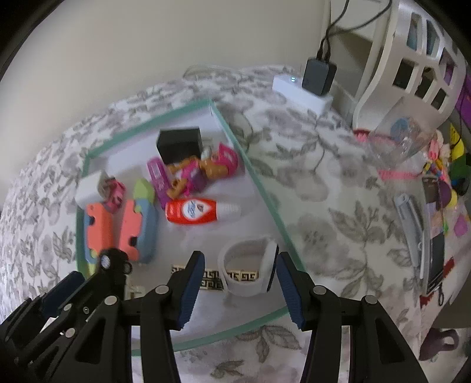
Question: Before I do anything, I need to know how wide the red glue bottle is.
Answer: around 2.4 cm

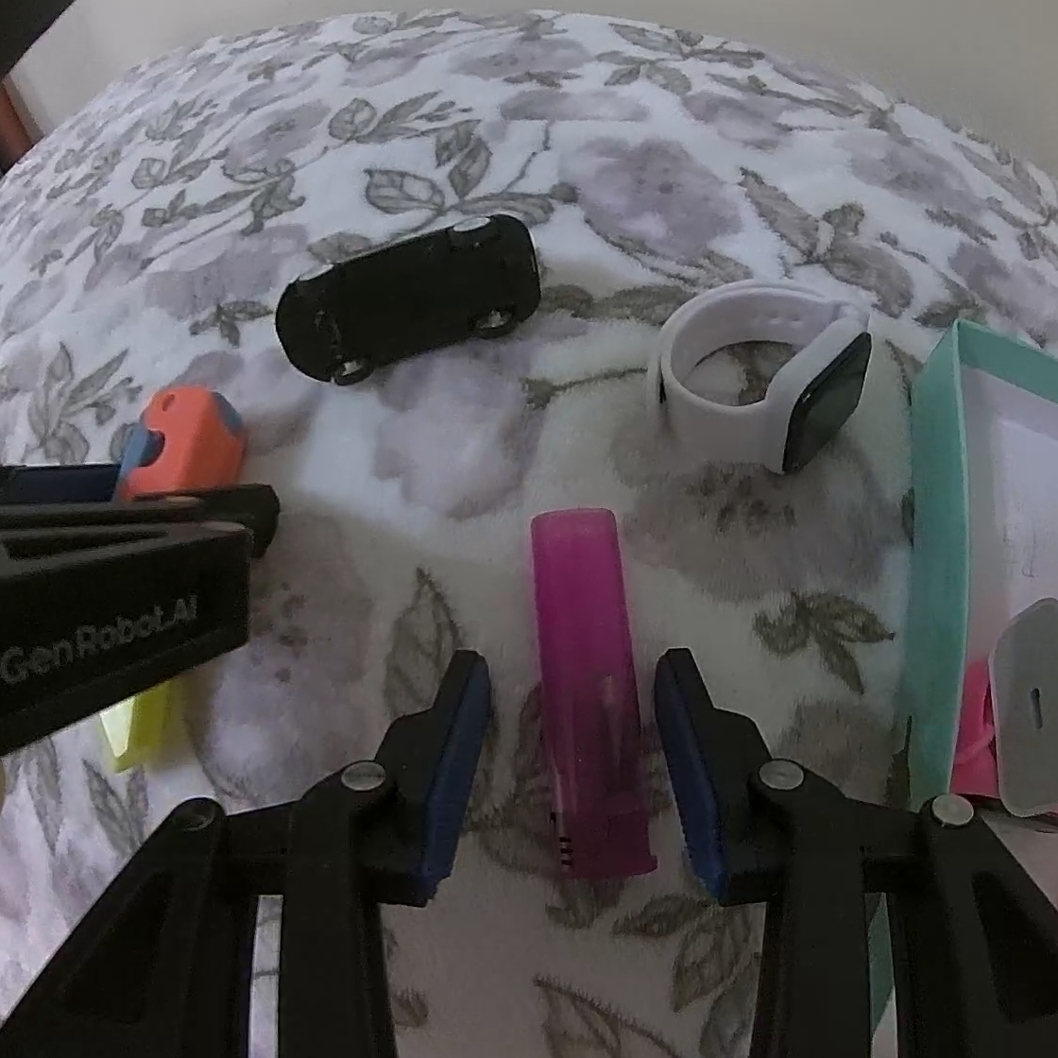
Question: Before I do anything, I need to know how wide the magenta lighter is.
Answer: around 2.0 cm

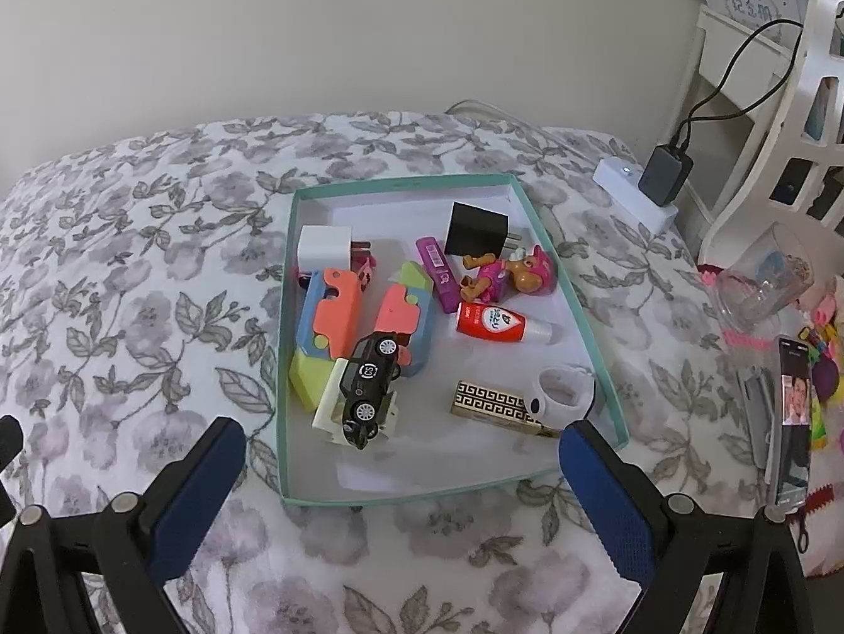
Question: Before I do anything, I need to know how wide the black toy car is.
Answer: around 2.9 cm

